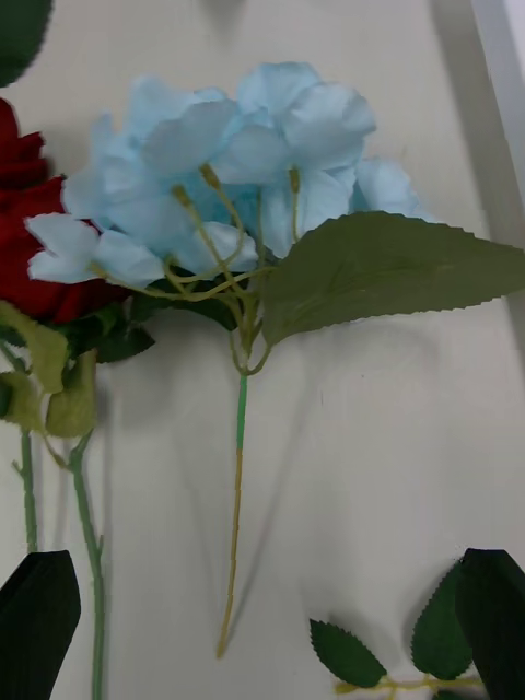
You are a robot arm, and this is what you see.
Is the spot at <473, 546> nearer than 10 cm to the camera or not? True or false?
False.
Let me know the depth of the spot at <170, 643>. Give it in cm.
24.2 cm.
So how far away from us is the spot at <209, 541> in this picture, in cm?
23.6 cm.
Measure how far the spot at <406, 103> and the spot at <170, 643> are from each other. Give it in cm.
31.5 cm.
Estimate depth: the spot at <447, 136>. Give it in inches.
8.1 in.
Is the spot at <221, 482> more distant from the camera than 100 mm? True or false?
True.
